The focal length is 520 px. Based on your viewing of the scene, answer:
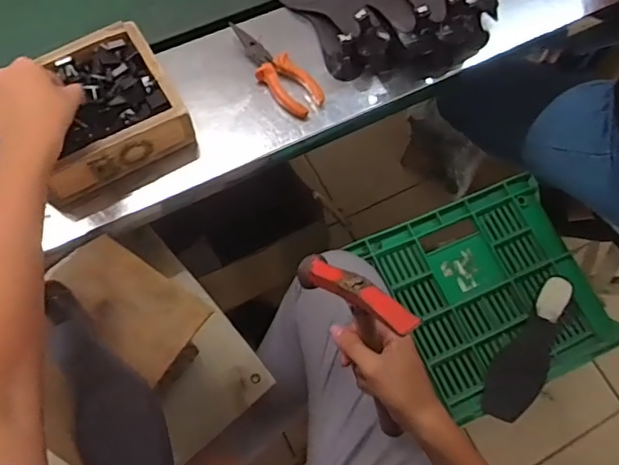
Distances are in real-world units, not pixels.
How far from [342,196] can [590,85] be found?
0.860 m

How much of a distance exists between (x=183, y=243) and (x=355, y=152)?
59.3cm

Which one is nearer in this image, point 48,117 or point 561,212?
point 48,117

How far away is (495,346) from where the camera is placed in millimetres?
778

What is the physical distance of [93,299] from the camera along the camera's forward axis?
1.687ft

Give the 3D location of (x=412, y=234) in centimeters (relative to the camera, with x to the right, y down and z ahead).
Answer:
(16.4, 0.3, 82.0)

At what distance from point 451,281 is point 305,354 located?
267 mm

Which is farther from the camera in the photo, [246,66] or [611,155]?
[611,155]

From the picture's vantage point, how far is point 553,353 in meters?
0.769

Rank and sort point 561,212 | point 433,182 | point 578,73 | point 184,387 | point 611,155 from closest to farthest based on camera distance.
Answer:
1. point 184,387
2. point 611,155
3. point 561,212
4. point 578,73
5. point 433,182

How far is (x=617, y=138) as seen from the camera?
29.97 inches

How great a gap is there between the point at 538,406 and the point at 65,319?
4.070ft

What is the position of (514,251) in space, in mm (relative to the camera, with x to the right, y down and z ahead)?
(329, 30, 828)

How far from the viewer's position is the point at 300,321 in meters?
0.708

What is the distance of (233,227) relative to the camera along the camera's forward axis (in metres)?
1.254

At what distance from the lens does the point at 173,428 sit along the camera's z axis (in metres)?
0.615

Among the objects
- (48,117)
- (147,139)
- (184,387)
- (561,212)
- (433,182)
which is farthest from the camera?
(433,182)

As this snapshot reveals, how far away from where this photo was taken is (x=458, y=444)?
486mm

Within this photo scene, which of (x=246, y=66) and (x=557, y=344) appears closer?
(x=246, y=66)

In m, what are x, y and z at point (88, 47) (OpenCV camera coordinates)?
(-0.253, -0.212, 0.591)

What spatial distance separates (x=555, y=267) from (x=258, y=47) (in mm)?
549

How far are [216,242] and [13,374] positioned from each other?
36.48 inches

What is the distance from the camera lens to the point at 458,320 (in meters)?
0.795
